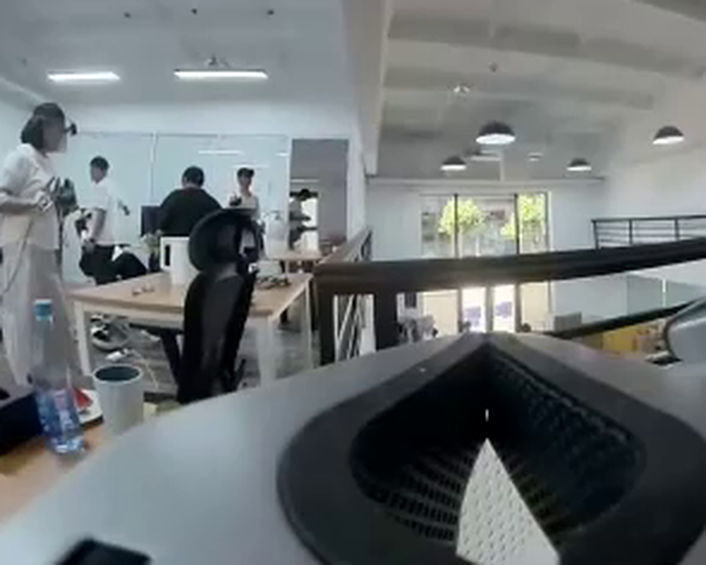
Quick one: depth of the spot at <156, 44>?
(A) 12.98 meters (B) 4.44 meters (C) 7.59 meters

B

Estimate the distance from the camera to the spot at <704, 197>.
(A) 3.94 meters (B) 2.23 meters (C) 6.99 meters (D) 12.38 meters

A

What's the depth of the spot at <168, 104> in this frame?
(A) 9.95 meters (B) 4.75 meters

B

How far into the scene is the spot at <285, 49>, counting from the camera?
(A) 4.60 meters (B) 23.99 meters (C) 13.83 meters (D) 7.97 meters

A

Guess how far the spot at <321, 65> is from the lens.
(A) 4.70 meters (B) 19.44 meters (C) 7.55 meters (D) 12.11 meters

A

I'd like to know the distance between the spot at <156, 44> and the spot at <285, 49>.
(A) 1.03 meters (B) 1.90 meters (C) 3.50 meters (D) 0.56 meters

B

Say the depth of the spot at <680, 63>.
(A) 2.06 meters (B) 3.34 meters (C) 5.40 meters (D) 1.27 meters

B

